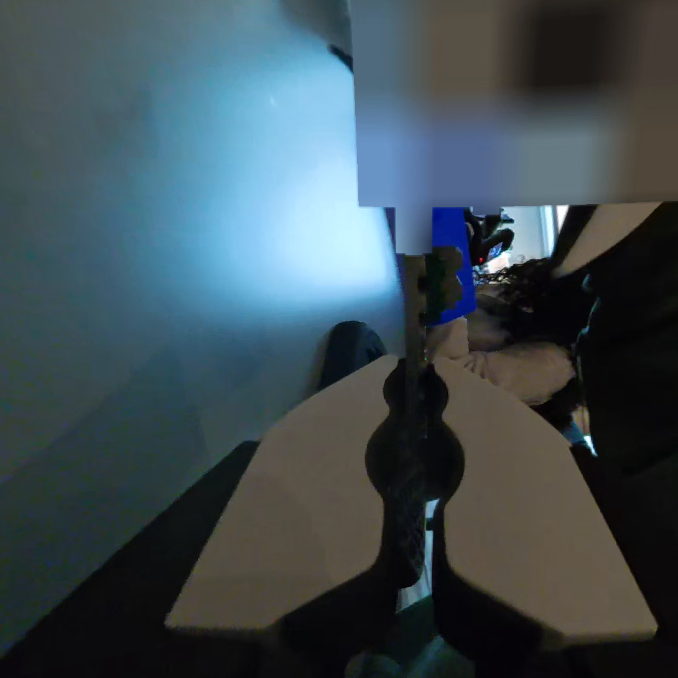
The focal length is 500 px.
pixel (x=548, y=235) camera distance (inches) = 130.3
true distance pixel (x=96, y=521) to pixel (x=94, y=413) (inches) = 1.0
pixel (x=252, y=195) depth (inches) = 9.2
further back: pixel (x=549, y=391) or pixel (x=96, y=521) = pixel (x=549, y=391)
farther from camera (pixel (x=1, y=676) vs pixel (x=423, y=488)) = pixel (x=423, y=488)
